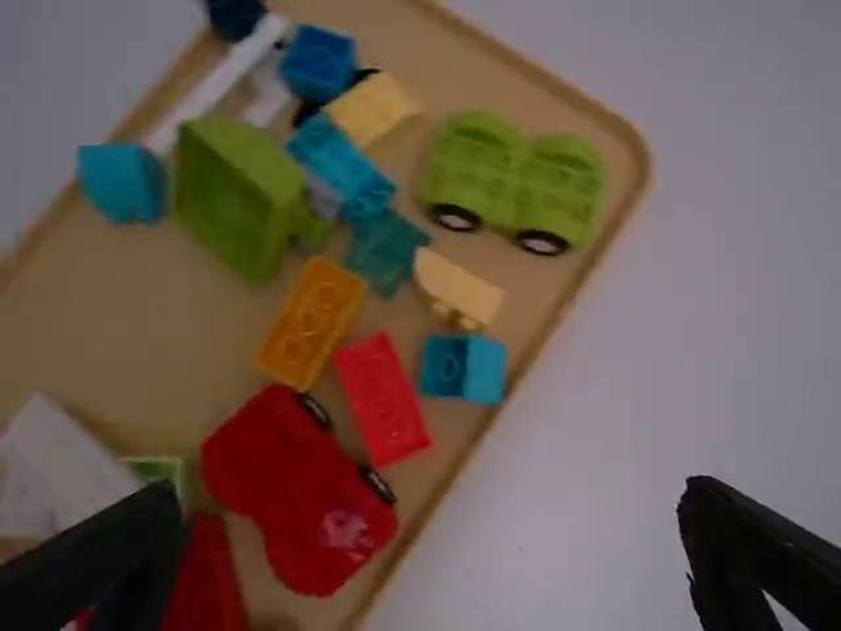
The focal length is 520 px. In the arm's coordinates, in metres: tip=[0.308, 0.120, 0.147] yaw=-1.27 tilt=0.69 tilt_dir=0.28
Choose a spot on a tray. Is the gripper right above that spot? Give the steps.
Tray: pixel (78, 317)
Spot straight below the gripper: (430, 464)
Offset right in the image ≈ -0.193 m
Offset up in the image ≈ 0.079 m
Image right, in the arm's axes = (cos(yaw), sin(yaw)) = (cos(-1.27), sin(-1.27)) = (0.296, -0.955)
Image up, in the arm's axes = (-sin(yaw), cos(yaw)) = (0.955, 0.296)
Move = offset right × image right + offset up × image up = -0.193 × (0.296, -0.955) + 0.079 × (0.955, 0.296) = (0.018, 0.208) m
New position = tip + move = (0.308, 0.120) + (0.018, 0.208) = (0.326, 0.328) m
Length of the move = √(0.018² + 0.208²) = 0.209 m
Lined up (within 0.02 m)? 0.209 ≥ 0.02, so no
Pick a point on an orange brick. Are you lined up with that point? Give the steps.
Orange brick: pixel (312, 322)
Spot straight below the gripper: (430, 464)
Offset right in the image ≈ -0.060 m
Offset up in the image ≈ 0.071 m
Image right, in the arm's axes = (cos(yaw), sin(yaw)) = (cos(-1.27), sin(-1.27)) = (0.296, -0.955)
Image up, in the arm's axes = (-sin(yaw), cos(yaw)) = (0.955, 0.296)
Move = offset right × image right + offset up × image up = -0.060 × (0.296, -0.955) + 0.071 × (0.955, 0.296) = (0.050, 0.078) m
New position = tip + move = (0.308, 0.120) + (0.050, 0.078) = (0.358, 0.198) m
Length of the move = √(0.050² + 0.078²) = 0.093 m
Lined up (within 0.02 m)? 0.093 ≥ 0.02, so no
